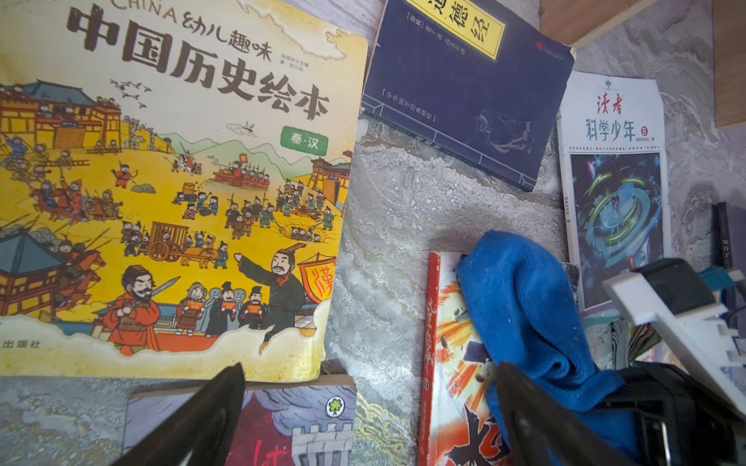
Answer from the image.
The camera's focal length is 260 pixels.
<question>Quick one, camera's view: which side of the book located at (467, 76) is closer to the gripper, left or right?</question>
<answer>left</answer>
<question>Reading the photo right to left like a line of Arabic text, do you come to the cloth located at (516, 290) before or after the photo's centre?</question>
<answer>before</answer>
